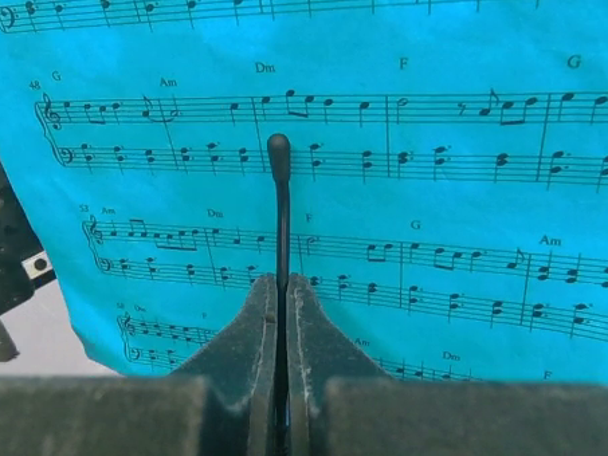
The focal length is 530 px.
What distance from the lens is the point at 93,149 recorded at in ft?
0.552

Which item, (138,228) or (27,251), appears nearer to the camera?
(138,228)

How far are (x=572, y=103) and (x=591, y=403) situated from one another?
9.9 centimetres

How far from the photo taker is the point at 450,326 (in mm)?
153

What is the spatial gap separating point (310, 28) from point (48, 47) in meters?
0.081

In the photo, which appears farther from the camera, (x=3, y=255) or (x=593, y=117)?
(x=3, y=255)

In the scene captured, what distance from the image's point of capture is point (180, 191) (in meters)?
0.165

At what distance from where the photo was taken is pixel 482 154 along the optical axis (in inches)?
4.93

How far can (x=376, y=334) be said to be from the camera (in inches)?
6.43

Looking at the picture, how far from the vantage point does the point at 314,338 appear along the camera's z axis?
0.098 meters

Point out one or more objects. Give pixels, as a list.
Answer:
- thin retainer wire (283,215)

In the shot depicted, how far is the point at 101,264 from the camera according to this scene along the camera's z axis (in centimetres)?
19.7

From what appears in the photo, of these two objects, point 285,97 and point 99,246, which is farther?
point 99,246

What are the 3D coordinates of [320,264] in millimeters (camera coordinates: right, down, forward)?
(5, 11, 157)

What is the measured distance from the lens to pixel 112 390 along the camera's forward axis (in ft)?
0.111

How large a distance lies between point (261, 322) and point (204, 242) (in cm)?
7.1

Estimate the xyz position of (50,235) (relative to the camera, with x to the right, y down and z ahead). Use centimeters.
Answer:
(-9.6, 0.3, 19.6)
